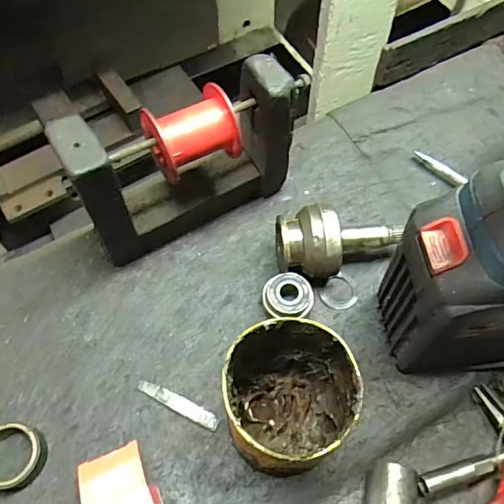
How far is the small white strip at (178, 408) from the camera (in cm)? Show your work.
Opposite edges: (138, 383), (217, 426)
Actual size ≈ 6.6 cm
Size in pixels = √((217 - 138)² + (426 - 383)²) = 90 px
Focal length ≈ 490 px
Distance = focal length · actual size / size in pixels = 490 · 6.6 / 90 = 35.9 cm
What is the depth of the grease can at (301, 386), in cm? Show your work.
Opposite edges: (292, 317), (292, 474)
Actual size ≈ 9.9 cm
Size in pixels = 474 - 317 = 157 px
Distance = focal length · actual size / size in pixels = 490 · 9.9 / 157 = 30.9 cm
